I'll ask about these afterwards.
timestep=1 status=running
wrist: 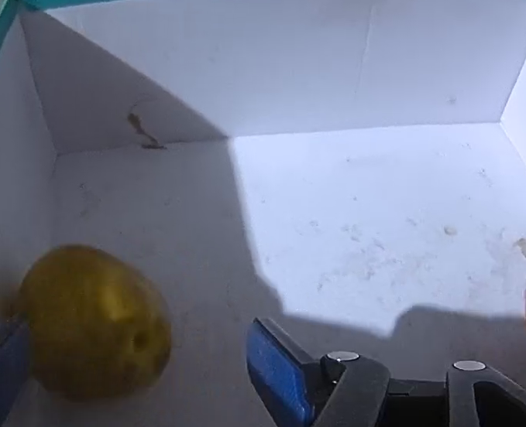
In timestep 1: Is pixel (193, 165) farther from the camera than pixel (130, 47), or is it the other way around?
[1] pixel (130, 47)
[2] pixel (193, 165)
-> 2
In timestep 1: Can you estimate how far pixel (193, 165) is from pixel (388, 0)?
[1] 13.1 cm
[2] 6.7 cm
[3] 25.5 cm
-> 1
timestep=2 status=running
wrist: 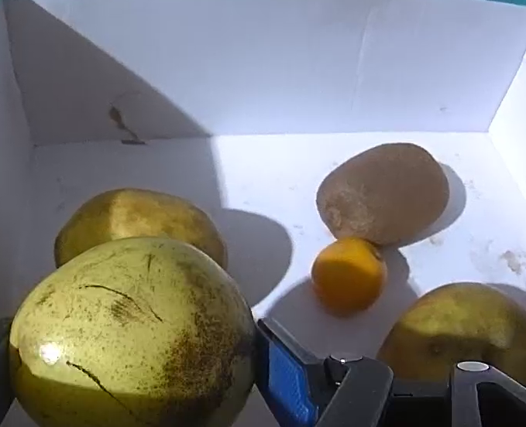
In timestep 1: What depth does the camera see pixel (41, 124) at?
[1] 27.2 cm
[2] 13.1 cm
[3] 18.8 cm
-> 1
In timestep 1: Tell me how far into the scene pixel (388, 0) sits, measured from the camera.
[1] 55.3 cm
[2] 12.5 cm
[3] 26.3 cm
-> 3
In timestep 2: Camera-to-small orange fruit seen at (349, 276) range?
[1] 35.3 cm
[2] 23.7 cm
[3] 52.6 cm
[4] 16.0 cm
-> 2
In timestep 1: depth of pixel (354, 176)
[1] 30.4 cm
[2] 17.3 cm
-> 1
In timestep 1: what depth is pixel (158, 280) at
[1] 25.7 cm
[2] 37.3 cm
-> 1
